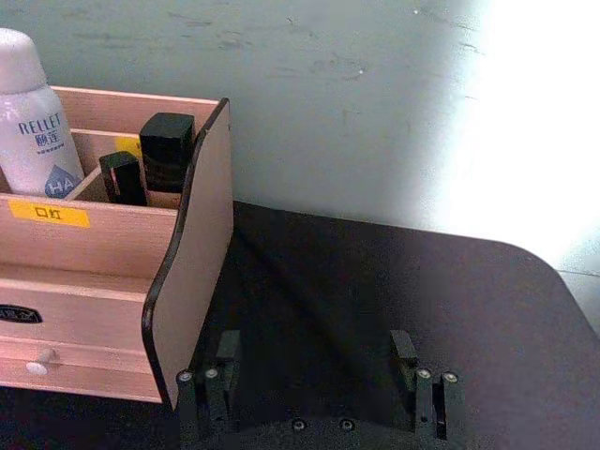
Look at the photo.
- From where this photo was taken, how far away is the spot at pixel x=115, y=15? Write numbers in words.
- Three hundred thirty-two millimetres
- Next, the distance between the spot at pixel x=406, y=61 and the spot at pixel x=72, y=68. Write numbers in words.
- Three hundred twenty-six millimetres
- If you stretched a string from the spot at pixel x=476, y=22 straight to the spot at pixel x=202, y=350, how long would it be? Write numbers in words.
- Three hundred forty-one millimetres
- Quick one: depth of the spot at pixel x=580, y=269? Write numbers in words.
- Four hundred forty-four millimetres
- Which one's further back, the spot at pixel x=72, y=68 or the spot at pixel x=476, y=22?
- The spot at pixel x=72, y=68
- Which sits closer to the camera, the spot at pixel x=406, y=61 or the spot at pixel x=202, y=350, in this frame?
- The spot at pixel x=202, y=350
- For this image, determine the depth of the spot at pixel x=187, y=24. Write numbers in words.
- Three hundred twenty-nine millimetres
